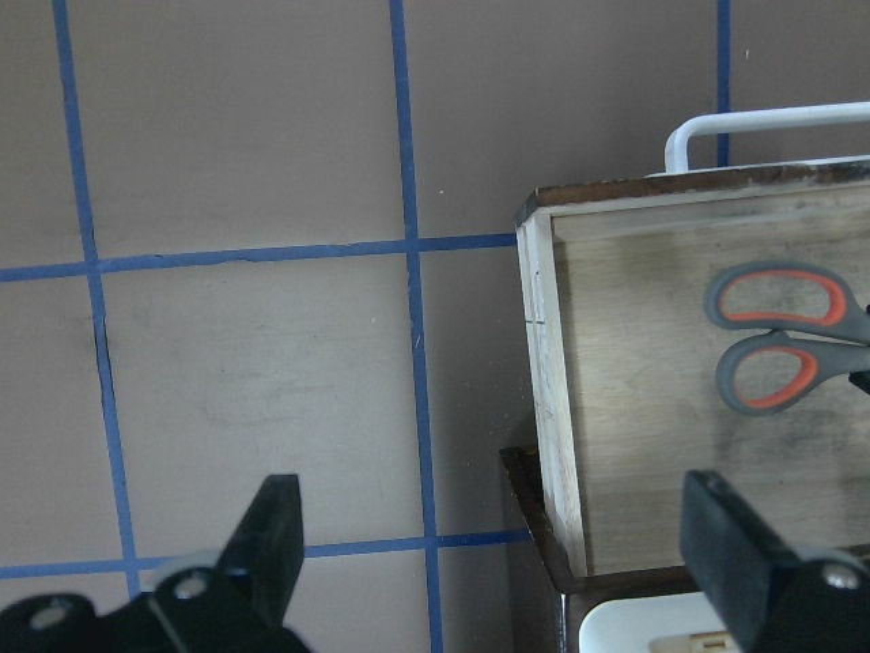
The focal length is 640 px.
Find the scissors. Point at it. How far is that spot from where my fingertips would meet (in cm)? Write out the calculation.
Where the fingertips would meet: pixel (491, 479), depth ≈ 15.9 cm
Scissors: pixel (823, 359), depth ≈ 37.5 cm
Forward = object depth - fingertip depth = 37.5 - 15.9 = 21.6 cm
Right of the fingertips ≈ 21.1 cm
Down from the fingertips ≈ -1.8 cm
Straight-line distance = √(forward² + right² + down²) = √(21.6² + 21.1² + (-1.8)²) = 30.2 cm
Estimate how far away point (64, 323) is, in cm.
47.6
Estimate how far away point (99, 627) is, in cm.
9.7
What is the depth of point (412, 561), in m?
0.508
